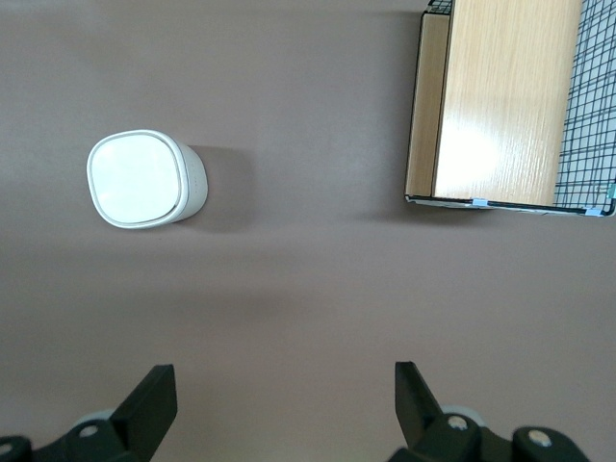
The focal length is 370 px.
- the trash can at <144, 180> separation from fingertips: 43.3 centimetres.
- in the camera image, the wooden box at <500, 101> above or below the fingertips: Above.
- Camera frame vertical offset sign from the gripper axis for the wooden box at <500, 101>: Up.
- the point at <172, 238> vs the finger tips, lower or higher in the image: Higher.
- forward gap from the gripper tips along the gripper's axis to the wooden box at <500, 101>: 33.4 centimetres.
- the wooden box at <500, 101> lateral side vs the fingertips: Right.
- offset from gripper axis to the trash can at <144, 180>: 22.2 centimetres to the left, 7.8 centimetres up.
